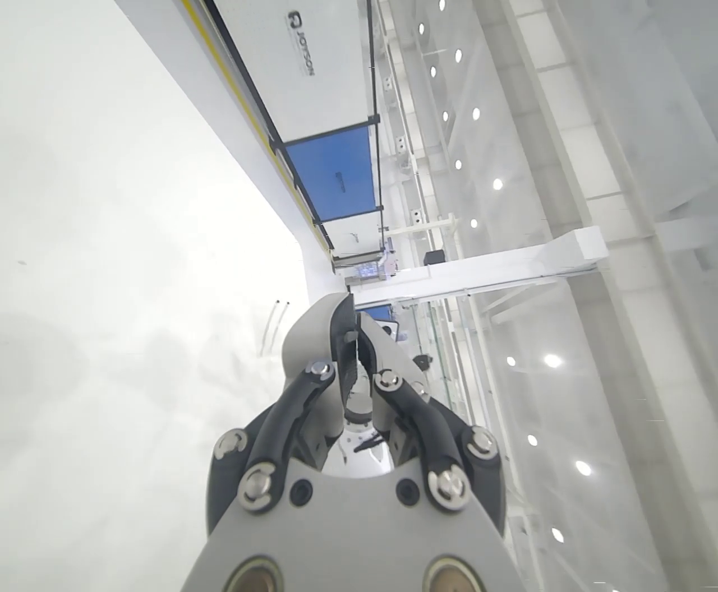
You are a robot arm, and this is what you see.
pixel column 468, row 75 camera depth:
3.770 m
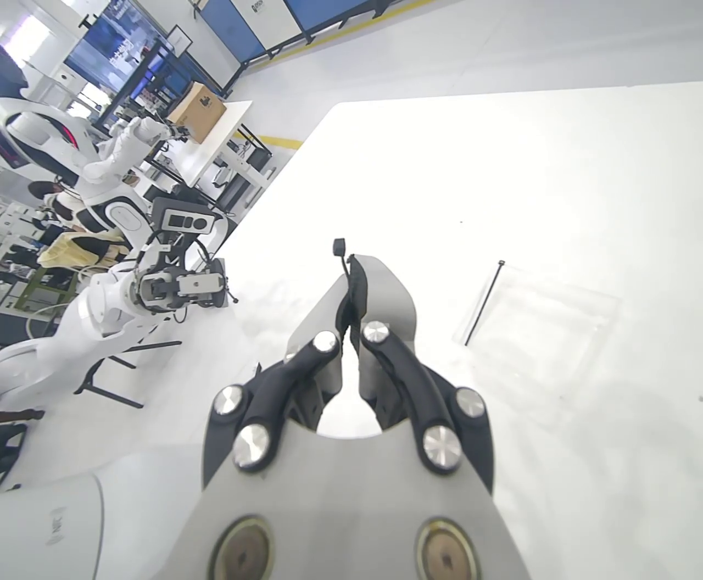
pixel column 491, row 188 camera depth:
0.325 m
